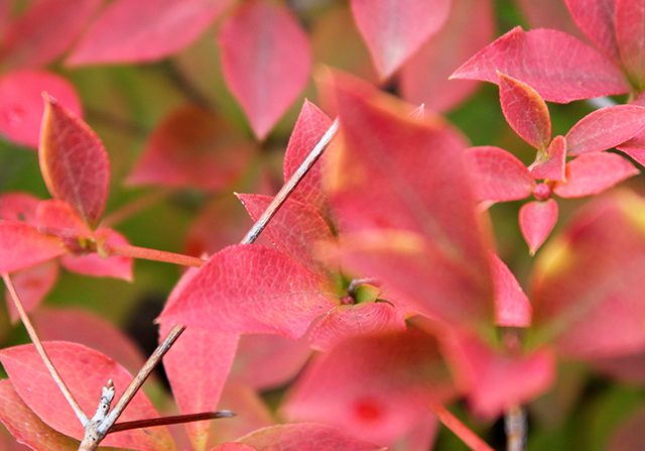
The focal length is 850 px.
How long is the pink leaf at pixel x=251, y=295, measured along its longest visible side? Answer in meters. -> About 0.030m
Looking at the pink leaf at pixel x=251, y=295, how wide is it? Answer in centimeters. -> About 1.5cm
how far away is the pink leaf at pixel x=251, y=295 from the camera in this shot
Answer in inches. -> About 5.9in
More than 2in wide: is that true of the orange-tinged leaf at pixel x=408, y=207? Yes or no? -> No
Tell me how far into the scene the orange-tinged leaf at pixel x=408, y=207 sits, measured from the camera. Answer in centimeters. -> About 12.8cm
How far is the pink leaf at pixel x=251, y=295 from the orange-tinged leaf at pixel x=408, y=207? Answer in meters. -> About 0.037m
